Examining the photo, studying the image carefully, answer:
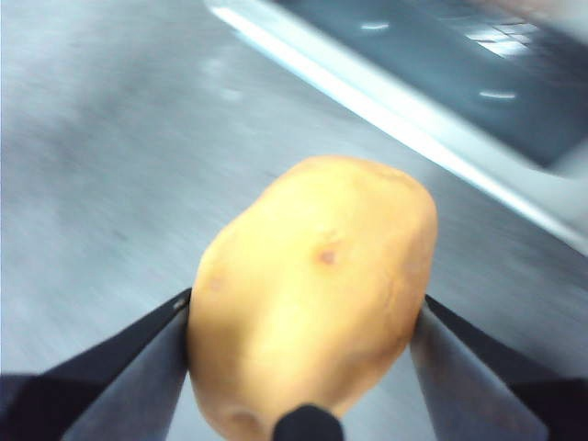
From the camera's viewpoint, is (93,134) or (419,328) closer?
(419,328)

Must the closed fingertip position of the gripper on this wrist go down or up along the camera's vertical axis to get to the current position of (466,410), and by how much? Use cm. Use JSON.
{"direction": "down", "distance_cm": 1.7}

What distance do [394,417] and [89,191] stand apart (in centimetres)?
27.0

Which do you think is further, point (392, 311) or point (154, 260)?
point (154, 260)

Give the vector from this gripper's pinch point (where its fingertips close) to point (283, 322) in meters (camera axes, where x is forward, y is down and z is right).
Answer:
(-0.048, -0.004, -0.004)

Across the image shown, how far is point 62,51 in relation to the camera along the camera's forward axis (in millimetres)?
357

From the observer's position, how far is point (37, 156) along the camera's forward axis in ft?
1.090

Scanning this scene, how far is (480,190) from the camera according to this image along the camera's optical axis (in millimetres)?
286

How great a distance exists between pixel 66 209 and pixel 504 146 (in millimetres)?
304

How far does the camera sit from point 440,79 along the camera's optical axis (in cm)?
22.3

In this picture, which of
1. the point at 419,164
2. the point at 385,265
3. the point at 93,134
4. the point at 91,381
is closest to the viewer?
the point at 91,381

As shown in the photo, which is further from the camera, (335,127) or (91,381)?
(335,127)

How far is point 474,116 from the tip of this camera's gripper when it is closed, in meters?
0.150

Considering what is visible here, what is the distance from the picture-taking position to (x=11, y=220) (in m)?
0.320

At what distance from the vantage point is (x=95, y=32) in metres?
0.359

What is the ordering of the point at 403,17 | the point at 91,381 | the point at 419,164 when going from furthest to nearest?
the point at 419,164, the point at 403,17, the point at 91,381

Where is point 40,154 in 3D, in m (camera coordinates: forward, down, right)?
(0.332, -0.051, -0.208)

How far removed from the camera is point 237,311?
0.092m

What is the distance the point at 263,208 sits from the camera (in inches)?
4.16

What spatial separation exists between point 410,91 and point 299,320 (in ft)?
0.614

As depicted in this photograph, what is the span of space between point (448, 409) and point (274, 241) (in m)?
0.059

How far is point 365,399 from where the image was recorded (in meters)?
0.261

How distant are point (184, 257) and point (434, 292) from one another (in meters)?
0.174

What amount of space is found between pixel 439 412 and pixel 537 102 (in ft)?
0.550

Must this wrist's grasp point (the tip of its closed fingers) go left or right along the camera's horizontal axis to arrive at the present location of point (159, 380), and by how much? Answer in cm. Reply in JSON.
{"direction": "left", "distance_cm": 3.4}

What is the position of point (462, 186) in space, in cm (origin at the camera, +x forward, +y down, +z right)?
(28.8, -2.3, 11.2)

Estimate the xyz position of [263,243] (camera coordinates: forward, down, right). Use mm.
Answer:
(97, 6, -9)
